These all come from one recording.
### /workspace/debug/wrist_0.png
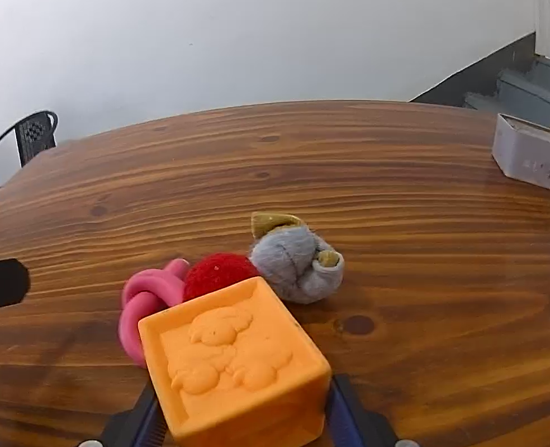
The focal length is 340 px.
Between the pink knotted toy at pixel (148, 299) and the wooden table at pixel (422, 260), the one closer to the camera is the pink knotted toy.
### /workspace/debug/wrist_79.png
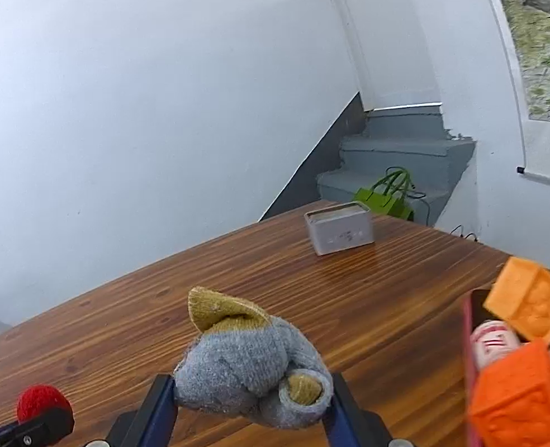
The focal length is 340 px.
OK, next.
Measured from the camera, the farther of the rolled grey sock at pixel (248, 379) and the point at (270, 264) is the point at (270, 264).
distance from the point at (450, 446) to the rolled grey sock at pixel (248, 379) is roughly 0.215 m
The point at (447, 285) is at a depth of 0.409 m.
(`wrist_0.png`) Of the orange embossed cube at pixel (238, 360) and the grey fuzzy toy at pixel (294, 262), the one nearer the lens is the orange embossed cube.
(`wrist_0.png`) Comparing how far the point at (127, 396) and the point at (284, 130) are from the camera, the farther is the point at (284, 130).
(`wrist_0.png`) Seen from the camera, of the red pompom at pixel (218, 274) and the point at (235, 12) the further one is the point at (235, 12).
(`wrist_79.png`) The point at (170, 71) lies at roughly 1.740 m from the camera.
